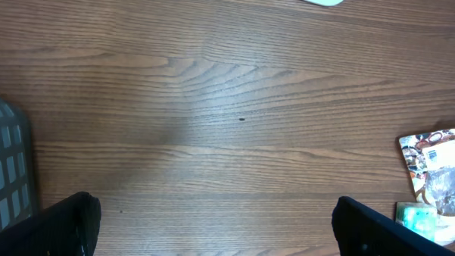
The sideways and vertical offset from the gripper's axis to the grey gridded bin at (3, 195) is 20.0 centimetres left and 9.3 centimetres down.
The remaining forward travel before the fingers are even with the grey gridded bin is 10.5 centimetres.
